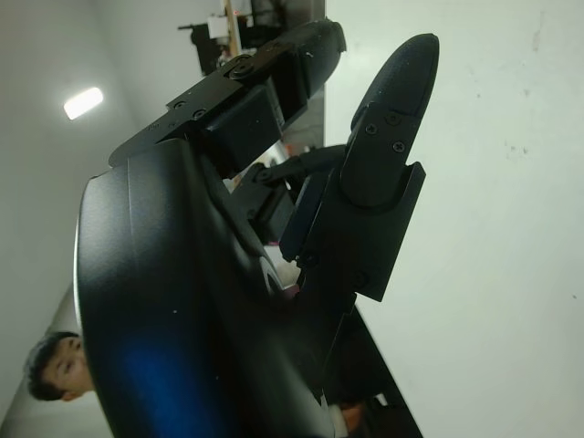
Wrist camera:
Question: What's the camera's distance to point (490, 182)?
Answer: 9.6 inches.

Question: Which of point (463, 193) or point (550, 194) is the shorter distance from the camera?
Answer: Point (550, 194).

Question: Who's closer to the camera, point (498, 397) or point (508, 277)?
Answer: Point (508, 277).

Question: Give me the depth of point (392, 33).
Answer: 12.5 inches.

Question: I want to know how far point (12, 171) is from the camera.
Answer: 94.7 inches.

